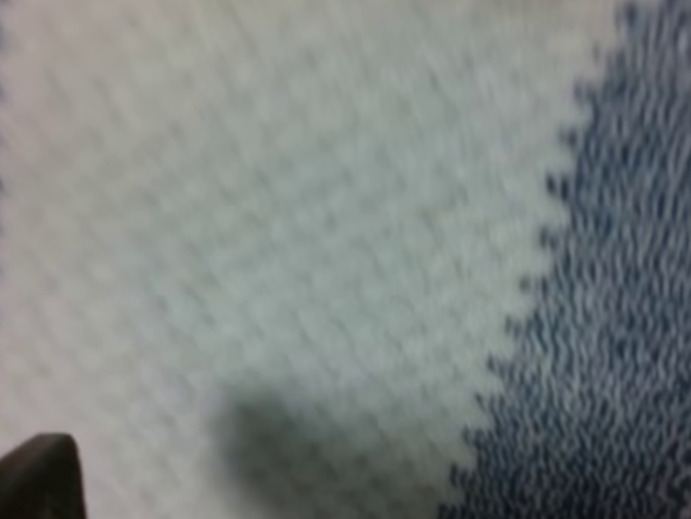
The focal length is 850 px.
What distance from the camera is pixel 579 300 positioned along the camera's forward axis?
0.143 meters

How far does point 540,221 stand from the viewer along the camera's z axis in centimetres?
14.0

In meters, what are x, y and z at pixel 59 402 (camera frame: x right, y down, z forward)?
(-0.052, 0.026, 0.157)

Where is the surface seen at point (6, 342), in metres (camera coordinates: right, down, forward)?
(-0.060, 0.015, 0.155)

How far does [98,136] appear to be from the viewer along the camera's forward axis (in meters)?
0.143

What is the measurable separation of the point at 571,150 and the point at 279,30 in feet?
0.165

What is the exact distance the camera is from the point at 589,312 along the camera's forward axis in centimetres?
14.4

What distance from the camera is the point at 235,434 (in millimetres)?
155

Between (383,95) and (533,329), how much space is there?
0.047m

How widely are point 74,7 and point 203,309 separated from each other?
2.08 inches

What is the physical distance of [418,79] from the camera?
0.137 meters

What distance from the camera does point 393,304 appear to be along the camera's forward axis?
0.146 m

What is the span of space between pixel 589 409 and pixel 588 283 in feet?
0.077

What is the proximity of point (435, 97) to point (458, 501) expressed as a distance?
7.3 cm

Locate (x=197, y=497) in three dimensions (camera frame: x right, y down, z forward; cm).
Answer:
(-2.7, 4.4, 15.9)

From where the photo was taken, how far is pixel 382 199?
0.141 meters

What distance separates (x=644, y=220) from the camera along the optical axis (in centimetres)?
13.8

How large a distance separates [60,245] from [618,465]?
0.345 ft
